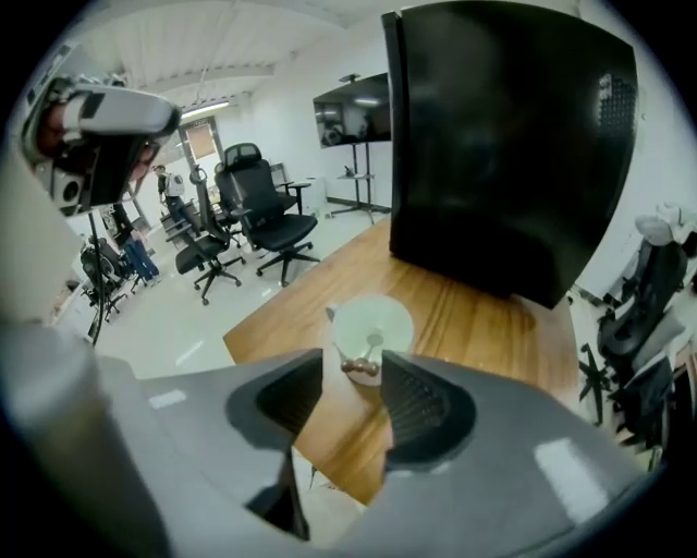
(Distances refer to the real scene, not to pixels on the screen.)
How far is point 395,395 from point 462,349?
0.624 ft

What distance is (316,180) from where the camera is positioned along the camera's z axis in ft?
8.587

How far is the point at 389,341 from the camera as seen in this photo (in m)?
0.144

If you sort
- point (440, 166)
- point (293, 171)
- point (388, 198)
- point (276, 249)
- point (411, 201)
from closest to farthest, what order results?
point (440, 166) → point (411, 201) → point (276, 249) → point (388, 198) → point (293, 171)

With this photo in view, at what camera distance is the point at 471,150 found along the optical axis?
0.167 m

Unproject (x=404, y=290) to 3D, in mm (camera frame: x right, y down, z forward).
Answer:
(106, 31, 306)

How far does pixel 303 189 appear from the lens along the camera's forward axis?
2.492 m

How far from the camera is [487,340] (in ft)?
0.675

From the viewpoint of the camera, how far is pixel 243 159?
3.363ft

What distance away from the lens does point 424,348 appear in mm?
217

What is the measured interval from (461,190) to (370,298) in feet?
0.720

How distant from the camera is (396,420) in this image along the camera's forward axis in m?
0.079

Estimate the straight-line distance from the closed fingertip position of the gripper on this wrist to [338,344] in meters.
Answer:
0.041

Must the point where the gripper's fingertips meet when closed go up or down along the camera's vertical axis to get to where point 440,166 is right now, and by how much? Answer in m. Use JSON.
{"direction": "up", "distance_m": 0.221}

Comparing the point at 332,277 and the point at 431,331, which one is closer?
the point at 431,331

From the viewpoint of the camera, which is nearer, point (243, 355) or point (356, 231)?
point (243, 355)

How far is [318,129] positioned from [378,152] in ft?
2.883

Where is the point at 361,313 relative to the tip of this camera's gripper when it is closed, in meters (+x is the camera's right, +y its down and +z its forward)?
(0.019, -0.012, 0.063)

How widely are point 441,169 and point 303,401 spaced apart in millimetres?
318

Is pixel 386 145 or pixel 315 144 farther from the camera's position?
pixel 315 144

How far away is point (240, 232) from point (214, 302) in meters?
1.338

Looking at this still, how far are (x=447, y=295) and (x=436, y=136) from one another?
270 mm

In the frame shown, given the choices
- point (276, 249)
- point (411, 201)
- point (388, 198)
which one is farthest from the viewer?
point (388, 198)

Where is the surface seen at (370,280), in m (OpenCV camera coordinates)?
(0.044, 0.013, 0.333)

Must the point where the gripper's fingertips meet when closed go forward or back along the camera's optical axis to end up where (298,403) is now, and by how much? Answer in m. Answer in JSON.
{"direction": "back", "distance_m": 0.036}

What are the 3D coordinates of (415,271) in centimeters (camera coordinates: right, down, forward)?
(14.3, -0.5, 34.0)

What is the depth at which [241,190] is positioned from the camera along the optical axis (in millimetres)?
1122
